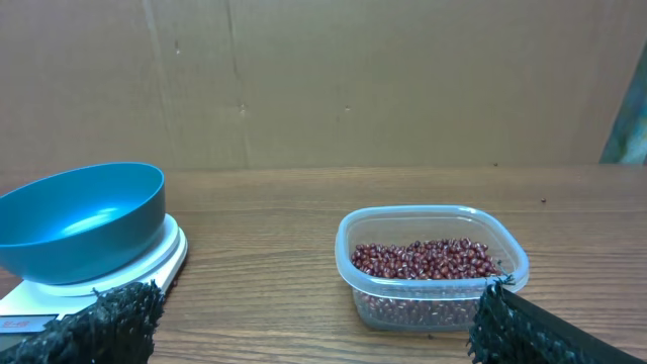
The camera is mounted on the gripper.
Taken left-right from the claw, the blue bowl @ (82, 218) is located 29.4 centimetres to the left.
With the gripper as reference, the white scale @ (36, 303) sits to the left.
In the gripper frame, the vertical correction needed to align with the white scale is 16.6 centimetres down.
The blue bowl appears at a camera distance of 39.8 centimetres.
